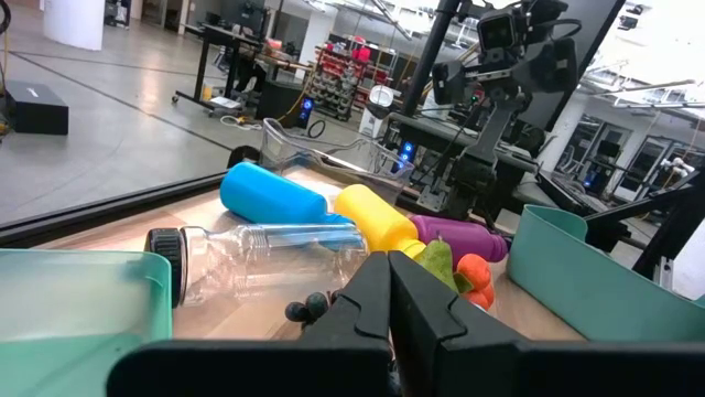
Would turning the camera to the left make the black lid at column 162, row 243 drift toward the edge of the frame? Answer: No.
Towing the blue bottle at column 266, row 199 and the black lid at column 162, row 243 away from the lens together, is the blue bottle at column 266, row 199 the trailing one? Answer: No.
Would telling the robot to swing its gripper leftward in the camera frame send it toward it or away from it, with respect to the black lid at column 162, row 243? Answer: Toward it.
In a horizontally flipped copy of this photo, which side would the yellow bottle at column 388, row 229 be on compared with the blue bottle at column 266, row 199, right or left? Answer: Left.
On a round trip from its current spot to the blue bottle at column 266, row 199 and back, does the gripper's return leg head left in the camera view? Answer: No.
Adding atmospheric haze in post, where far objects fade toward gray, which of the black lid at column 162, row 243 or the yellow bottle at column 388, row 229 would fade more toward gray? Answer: The yellow bottle.
